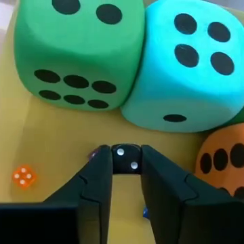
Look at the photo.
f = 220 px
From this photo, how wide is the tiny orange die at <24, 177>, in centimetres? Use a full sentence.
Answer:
The width across the tiny orange die at <24, 177> works out to 1.6 cm.
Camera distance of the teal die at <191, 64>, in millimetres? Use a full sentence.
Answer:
The range from the camera to the teal die at <191, 64> is 138 mm.
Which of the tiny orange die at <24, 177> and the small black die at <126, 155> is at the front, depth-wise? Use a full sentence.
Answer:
From the camera's viewpoint, the closer of the tiny orange die at <24, 177> and the small black die at <126, 155> is the small black die.
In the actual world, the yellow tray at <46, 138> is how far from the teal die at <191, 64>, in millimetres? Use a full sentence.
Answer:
Measured in 3D, the distance from the yellow tray at <46, 138> to the teal die at <191, 64> is 126 mm.
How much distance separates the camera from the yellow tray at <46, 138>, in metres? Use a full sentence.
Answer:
Seen from the camera, the yellow tray at <46, 138> lies at a depth of 0.187 m.
